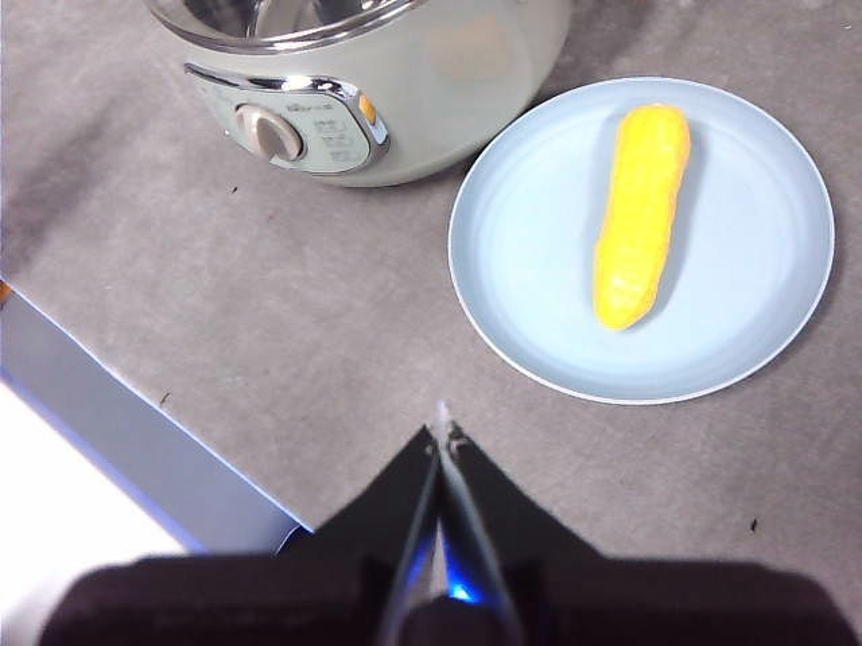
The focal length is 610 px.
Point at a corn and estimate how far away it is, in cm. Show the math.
Pixel: (641, 213)
Edge pixels: (619, 329), (659, 105)
Size in pixels = sqrt((659 - 619)^2 + (329 - 105)^2) = 228 px
Physical size: about 12.7 cm
Depth = focal length * physical size / size in pixels = 610 * 12.7 / 228 = 34.0 cm
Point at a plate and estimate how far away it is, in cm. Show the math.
Pixel: (754, 308)
Edge pixels: (447, 240), (834, 240)
Size in pixels = 834 - 447 = 387 px
Physical size: about 19.9 cm
Depth = focal length * physical size / size in pixels = 610 * 19.9 / 387 = 31.4 cm
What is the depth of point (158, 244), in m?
0.444
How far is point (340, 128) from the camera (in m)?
0.322
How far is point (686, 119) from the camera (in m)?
0.362
